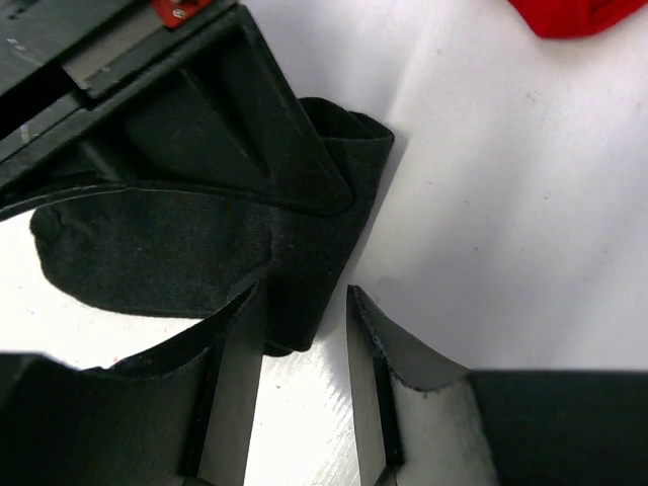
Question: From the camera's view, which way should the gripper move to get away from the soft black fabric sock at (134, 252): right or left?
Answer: right

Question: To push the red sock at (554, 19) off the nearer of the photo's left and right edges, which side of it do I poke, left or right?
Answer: left

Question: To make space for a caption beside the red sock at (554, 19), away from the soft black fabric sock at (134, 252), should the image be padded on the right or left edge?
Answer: right

